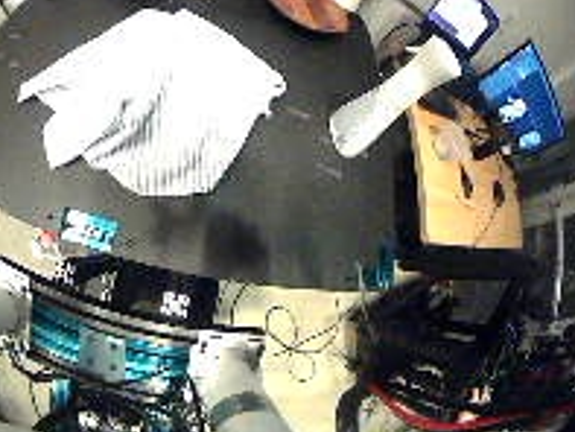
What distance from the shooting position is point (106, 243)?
25.3 cm

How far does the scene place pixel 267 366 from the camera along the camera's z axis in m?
1.114

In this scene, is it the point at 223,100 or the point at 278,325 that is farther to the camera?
the point at 278,325

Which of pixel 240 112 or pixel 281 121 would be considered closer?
pixel 240 112

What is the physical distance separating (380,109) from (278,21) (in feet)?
1.269

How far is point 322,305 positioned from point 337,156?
1.065m

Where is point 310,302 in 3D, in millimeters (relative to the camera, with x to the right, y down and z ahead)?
(142, 492, 1247)

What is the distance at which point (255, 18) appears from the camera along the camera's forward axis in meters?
0.401

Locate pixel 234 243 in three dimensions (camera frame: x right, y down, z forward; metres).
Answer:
(-0.078, 0.043, 0.328)

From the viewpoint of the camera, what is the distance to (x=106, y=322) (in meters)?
0.293

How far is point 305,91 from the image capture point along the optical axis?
420 millimetres

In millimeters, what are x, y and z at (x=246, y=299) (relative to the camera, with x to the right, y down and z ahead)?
(-197, 434, 1103)

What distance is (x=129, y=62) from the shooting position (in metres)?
0.263

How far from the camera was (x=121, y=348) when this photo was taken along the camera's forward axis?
0.949ft

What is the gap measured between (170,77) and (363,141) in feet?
1.163

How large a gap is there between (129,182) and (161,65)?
19.8cm

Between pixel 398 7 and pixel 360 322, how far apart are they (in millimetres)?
1536

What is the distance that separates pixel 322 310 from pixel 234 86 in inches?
49.84

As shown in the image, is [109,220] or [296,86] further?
[296,86]

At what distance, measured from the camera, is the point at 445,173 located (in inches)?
24.09

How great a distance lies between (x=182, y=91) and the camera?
29.3 centimetres
